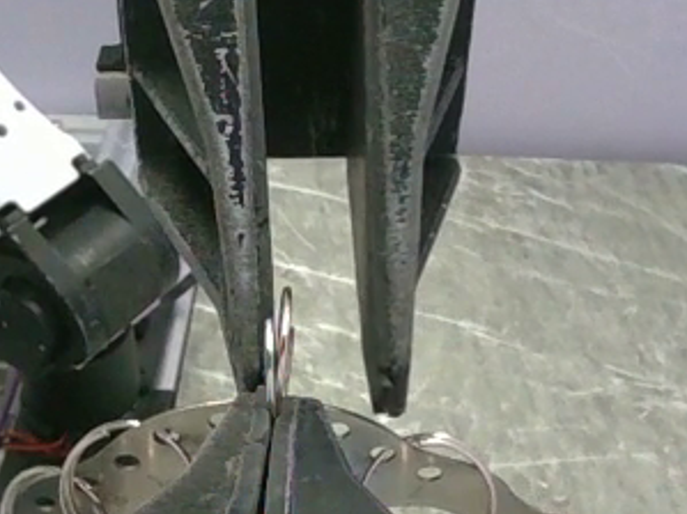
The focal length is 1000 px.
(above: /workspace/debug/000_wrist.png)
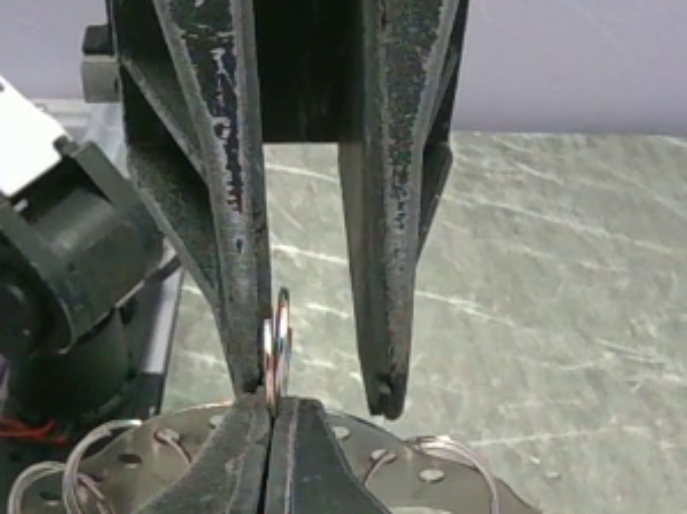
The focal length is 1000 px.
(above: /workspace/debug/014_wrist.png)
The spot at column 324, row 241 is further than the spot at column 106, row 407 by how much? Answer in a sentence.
Behind the spot at column 106, row 407, at a greater camera distance, sits the spot at column 324, row 241, by 0.136m.

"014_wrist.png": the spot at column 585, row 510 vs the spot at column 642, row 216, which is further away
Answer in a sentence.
Between the spot at column 585, row 510 and the spot at column 642, row 216, the greater distance from the camera belongs to the spot at column 642, row 216.

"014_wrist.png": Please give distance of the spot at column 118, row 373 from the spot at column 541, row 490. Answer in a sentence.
The vector from the spot at column 118, row 373 to the spot at column 541, row 490 has a length of 0.228m.

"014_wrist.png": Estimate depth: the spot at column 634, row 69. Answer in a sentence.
In camera coordinates, the spot at column 634, row 69 has a depth of 0.748m.

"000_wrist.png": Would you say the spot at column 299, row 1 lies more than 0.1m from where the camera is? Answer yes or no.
Yes.

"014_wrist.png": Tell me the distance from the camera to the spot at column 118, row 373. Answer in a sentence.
The image puts the spot at column 118, row 373 at a depth of 0.520m.

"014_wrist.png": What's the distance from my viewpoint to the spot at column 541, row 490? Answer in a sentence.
From the lens, the spot at column 541, row 490 is about 0.511m away.

